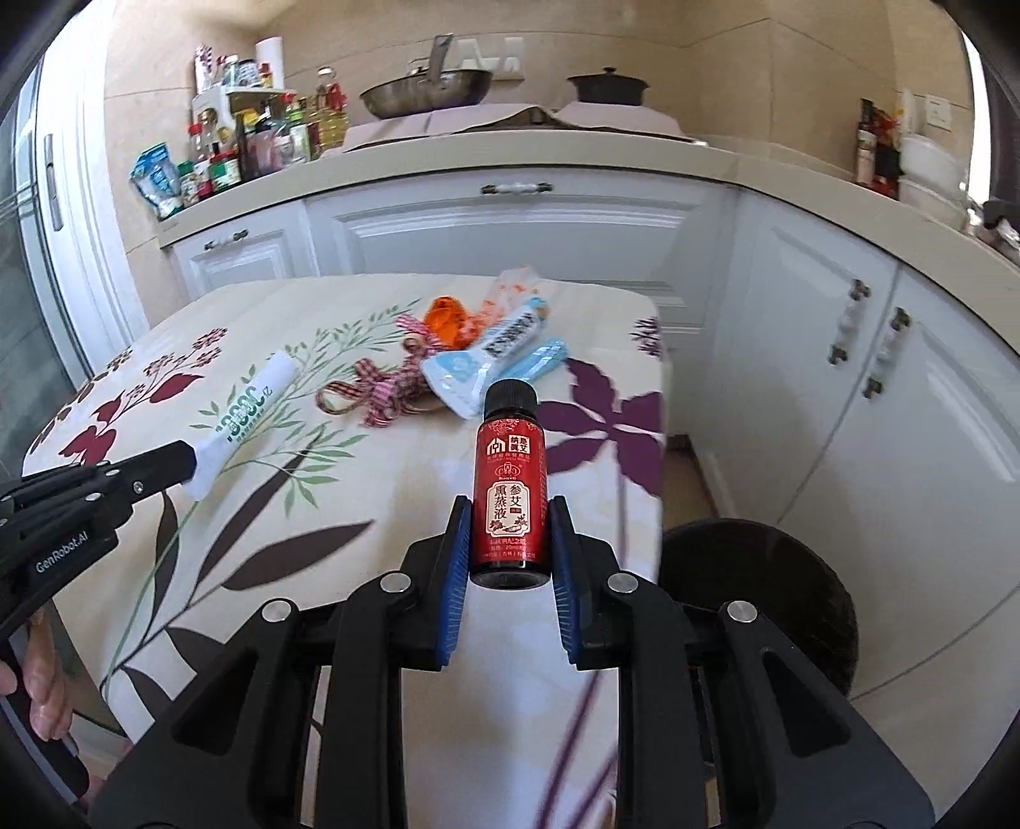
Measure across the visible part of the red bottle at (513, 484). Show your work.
Physical size: about 2.1 cm
Edge pixels: (475, 484), (546, 484)
Apparent size = 546 - 475 = 71 px
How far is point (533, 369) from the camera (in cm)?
26.6
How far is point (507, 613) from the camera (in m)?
0.146
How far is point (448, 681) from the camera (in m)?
0.123
